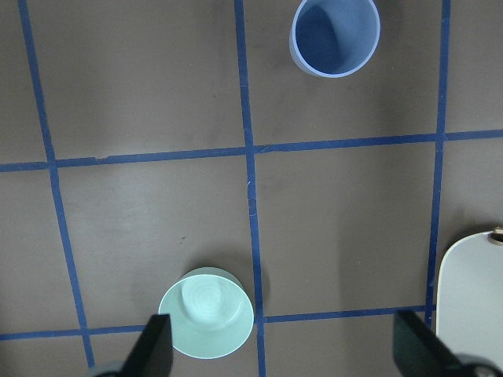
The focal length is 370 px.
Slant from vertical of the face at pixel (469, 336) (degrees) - 90 degrees
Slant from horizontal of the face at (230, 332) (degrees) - 74 degrees
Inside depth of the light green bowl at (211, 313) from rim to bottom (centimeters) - 4.3 cm
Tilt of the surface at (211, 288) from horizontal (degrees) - 2 degrees
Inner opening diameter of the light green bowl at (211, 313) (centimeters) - 11.2 cm
